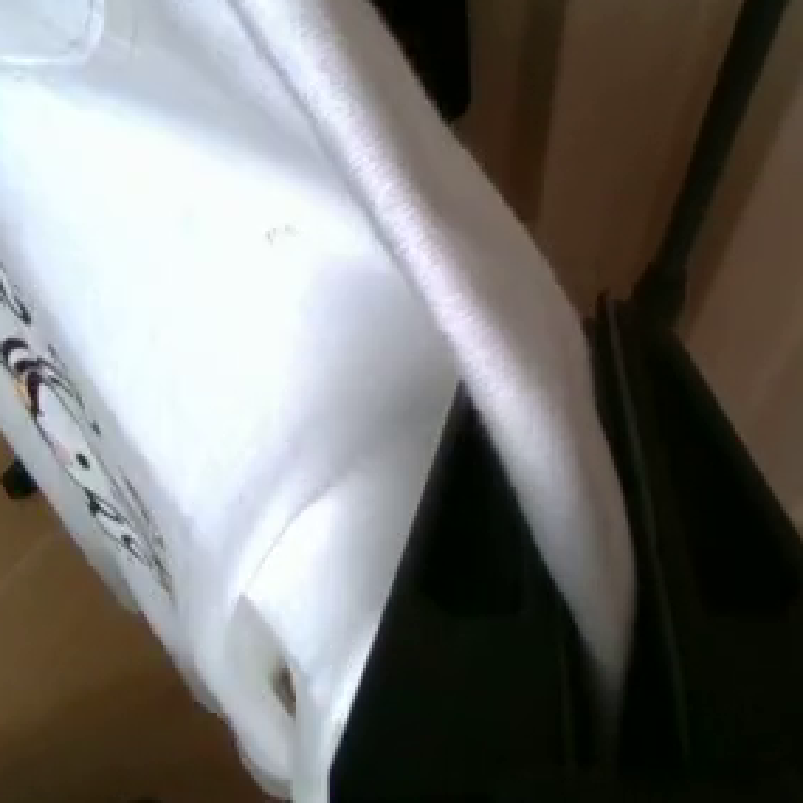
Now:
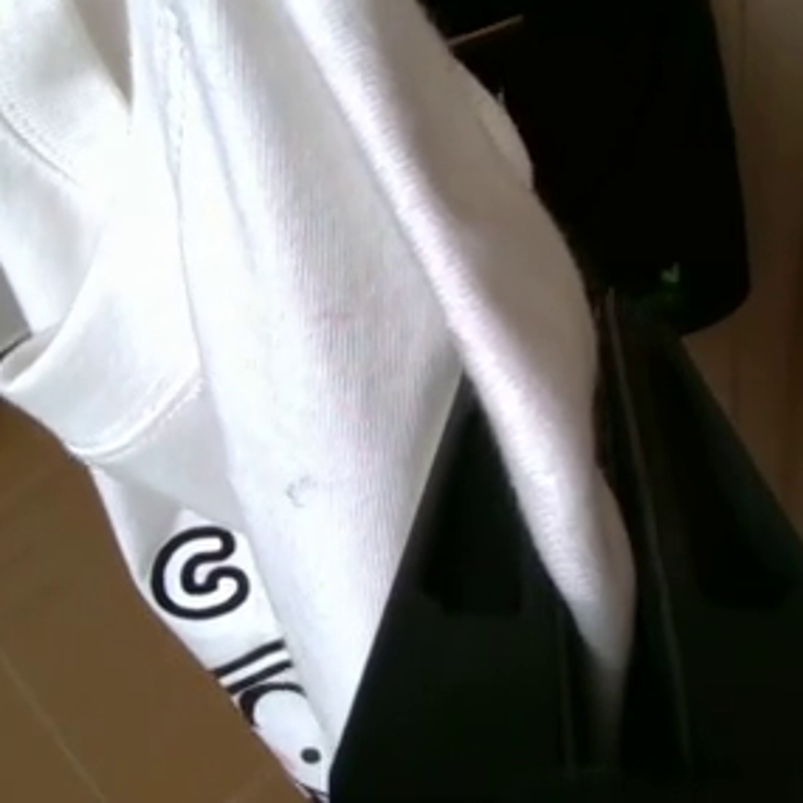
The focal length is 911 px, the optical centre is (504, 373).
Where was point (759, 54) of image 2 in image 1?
out of view
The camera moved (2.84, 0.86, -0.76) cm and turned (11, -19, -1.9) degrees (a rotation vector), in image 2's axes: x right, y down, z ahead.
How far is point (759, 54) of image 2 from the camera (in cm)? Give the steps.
Match in image 1: out of view, so can't triangulate
Estimated depth ≈ 72.7 cm
